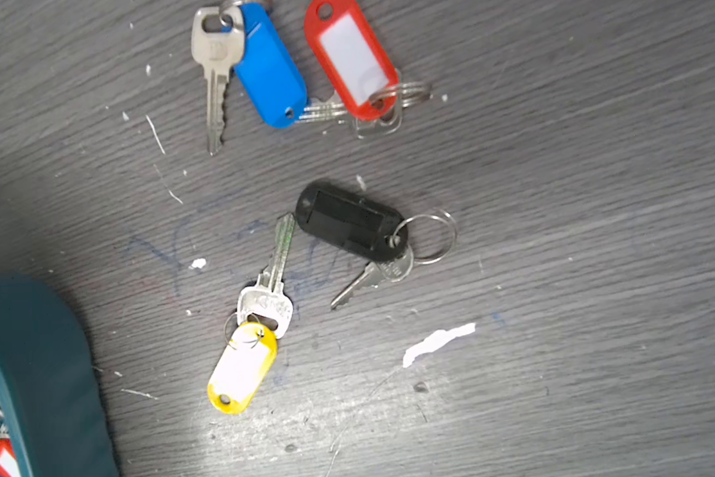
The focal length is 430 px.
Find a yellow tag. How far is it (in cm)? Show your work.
Pixel: (249, 354)
Opposite edges: (221, 357), (262, 378)
Apparent size = √((262 − 221)² + (378 − 357)²) = 46 px
Physical size ≈ 2.2 cm
Depth = focal length × physical size ÷ apparent size = 430 × 2.2 ÷ 46 = 20.6 cm
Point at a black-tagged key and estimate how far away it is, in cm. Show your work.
Pixel: (339, 216)
Opposite edges: (298, 199), (404, 244)
Apparent size = √((404 − 298)² + (244 − 199)²) = 115 px
Physical size ≈ 4.8 cm
Depth = focal length × physical size ÷ apparent size = 430 × 4.8 ÷ 115 = 17.9 cm
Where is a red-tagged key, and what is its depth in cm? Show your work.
Pixel: (355, 63)
Opposite edges: (325, 70), (377, 40)
Apparent size = √((377 − 325)² + (70 − 40)²) = 60 px
Physical size ≈ 2.2 cm
Depth = focal length × physical size ÷ apparent size = 430 × 2.2 ÷ 60 = 15.8 cm
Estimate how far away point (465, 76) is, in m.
0.163
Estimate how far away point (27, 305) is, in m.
0.195
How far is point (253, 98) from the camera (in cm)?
17.6
